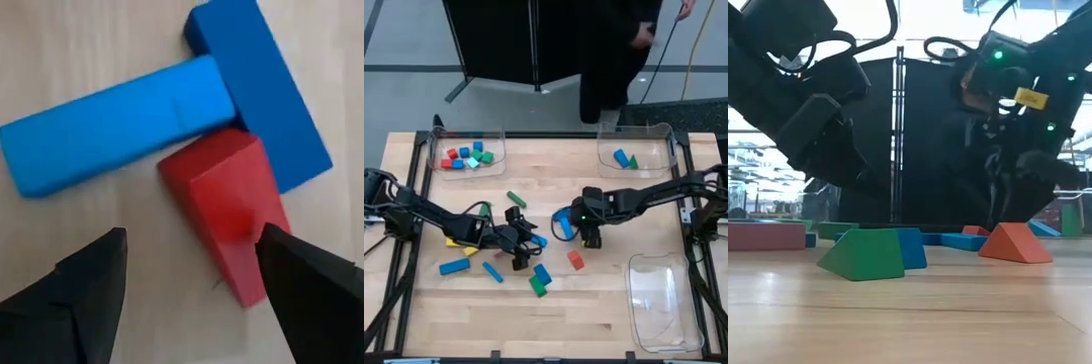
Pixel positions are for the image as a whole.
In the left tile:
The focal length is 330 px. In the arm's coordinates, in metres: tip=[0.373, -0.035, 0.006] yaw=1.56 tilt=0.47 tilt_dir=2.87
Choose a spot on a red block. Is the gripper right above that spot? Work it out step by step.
Red block: at (225, 213)
Going straight down, the gripper lands at: (184, 236)
Gap right in the picture ≈ 0.009 m
Gap up in the picture ≈ 0.009 m
Picture right, in the arm's axes = (cos(yaw), sin(yaw)) = (cos(1.56), sin(1.56)) = (0.011, 1.000)
Picture up, in the arm's axes = (-sin(yaw), cos(yaw)) = (-1.000, 0.011)
Move = gap right × picture right + gap up × picture up = 0.009 × (0.011, 1.000) + 0.009 × (-1.000, 0.011) = (-0.009, 0.009) m
Target = tip + move = (0.373, -0.035) + (-0.009, 0.009) = (0.364, -0.026) m
Distance to move = √((-0.009)² + 0.009²) = 0.013 m
Lined up (within 0.02 m)? 0.013 < 0.02, so yes
